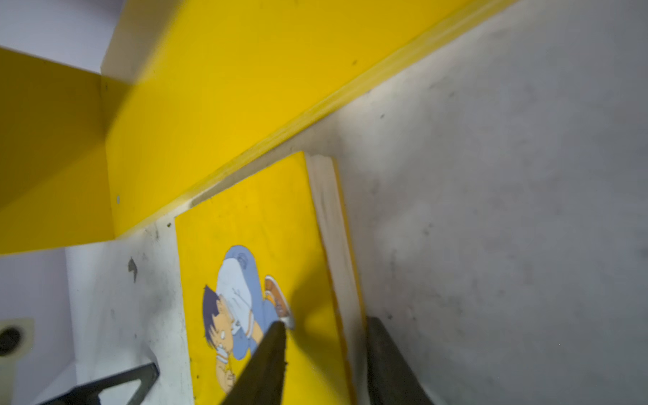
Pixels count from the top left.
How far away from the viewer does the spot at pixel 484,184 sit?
7.2 cm.
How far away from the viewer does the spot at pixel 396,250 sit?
9.0 cm.
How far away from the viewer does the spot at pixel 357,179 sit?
9.8 cm.
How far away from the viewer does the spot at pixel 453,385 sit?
8.2 cm.
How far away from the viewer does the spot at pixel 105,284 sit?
36.5 cm.
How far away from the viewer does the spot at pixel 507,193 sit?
6.9 cm.
